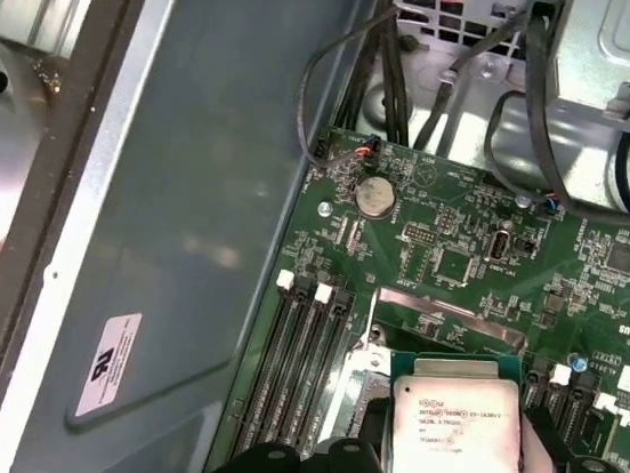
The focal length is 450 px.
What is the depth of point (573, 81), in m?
0.145
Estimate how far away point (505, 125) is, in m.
0.240
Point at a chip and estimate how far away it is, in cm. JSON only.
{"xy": [621, 261], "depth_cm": 21.3}
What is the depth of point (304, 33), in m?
0.187
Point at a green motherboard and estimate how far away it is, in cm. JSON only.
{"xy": [611, 304], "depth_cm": 21.3}
